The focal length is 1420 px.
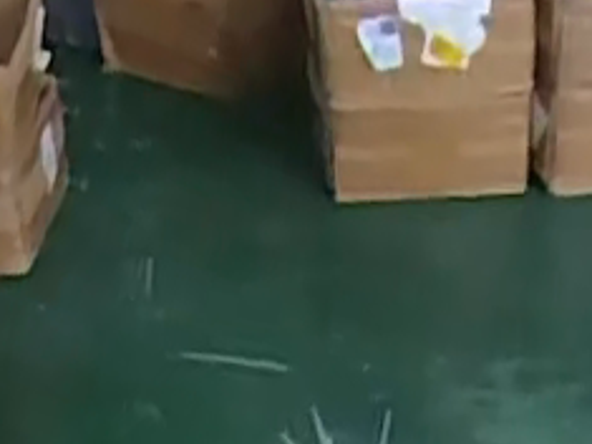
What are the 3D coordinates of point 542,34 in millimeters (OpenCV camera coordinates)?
(367, -279, 2132)

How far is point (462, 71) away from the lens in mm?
2220

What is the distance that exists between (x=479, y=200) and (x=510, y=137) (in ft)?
0.366

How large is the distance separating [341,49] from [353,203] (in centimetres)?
25.1

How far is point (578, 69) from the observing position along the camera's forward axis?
2158mm

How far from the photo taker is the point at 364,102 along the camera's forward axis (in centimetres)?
229.1

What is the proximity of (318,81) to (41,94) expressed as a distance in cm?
46.1

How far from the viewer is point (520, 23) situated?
7.039ft

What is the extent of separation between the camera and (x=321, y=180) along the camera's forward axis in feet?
7.775

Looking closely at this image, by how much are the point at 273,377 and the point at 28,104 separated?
657 mm

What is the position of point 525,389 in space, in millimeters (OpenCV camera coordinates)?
(308, 225, 1922)

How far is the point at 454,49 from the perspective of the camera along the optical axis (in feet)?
7.231

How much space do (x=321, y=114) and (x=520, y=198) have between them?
13.98 inches

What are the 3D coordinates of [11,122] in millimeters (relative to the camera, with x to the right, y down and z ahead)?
(-430, -150, 2140)

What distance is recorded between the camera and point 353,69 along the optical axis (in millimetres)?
2292

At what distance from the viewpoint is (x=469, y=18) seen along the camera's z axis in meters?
2.171

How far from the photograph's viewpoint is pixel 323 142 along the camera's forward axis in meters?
2.356
